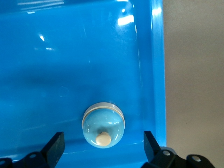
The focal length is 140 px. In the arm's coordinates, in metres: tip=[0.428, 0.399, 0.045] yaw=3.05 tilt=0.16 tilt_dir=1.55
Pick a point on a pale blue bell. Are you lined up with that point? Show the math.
Pale blue bell: pixel (103, 125)
Spot straight below the gripper: (104, 129)
Gap right in the image: about 0.000 m
Gap up in the image: about 0.004 m
Image right, in the arm's axes = (cos(yaw), sin(yaw)) = (cos(3.05), sin(3.05)) = (-0.996, 0.091)
Image up, in the arm's axes = (-sin(yaw), cos(yaw)) = (-0.091, -0.996)
Move = gap right * image right + gap up * image up = 0.000 * (-0.996, 0.091) + 0.004 * (-0.091, -0.996) = (0.000, -0.004) m
Goal = tip + move = (0.428, 0.399) + (0.000, -0.004) = (0.428, 0.395) m
Distance to move = sqrt(0.000^2 + (-0.004)^2) = 0.004 m
Lined up (within 0.02 m)? 0.004 < 0.02, so yes
